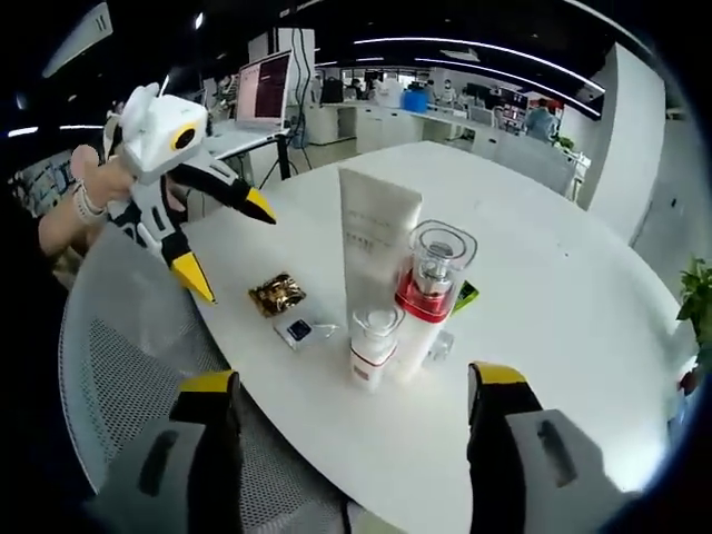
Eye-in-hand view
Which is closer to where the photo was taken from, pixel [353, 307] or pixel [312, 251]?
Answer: pixel [353, 307]
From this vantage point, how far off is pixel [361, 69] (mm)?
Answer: approx. 3710 mm
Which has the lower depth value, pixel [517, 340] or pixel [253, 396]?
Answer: pixel [253, 396]
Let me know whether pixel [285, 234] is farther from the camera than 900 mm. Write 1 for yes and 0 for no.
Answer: 0
